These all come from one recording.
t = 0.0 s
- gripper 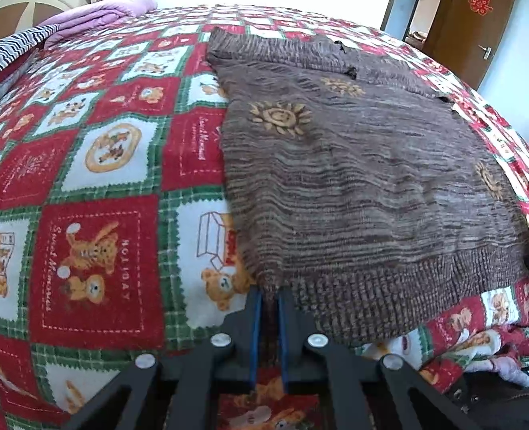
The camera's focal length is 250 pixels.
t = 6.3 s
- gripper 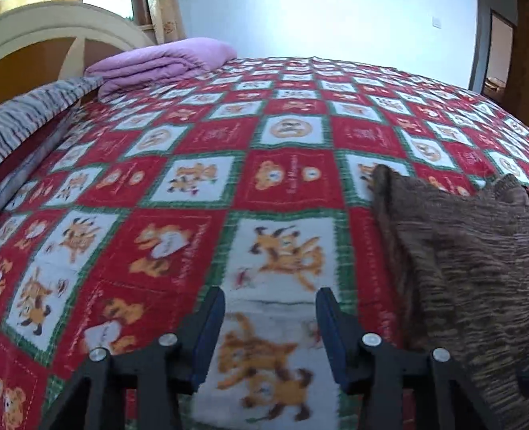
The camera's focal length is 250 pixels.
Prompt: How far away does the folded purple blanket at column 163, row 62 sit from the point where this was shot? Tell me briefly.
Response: About 647 mm from the camera.

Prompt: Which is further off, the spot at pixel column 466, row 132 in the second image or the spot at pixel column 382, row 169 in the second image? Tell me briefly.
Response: The spot at pixel column 466, row 132 in the second image is the farther one.

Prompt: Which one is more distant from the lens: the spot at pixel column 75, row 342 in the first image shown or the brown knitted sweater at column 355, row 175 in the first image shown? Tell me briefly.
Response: The brown knitted sweater at column 355, row 175 in the first image shown is further.

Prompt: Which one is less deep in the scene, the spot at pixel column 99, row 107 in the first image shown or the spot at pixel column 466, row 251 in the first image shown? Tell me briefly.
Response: I'd say the spot at pixel column 466, row 251 in the first image shown.

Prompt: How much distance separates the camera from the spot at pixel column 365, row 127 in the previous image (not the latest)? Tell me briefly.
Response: 215 mm, roughly.

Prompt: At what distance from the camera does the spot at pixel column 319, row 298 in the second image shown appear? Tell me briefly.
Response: 114 mm, roughly.

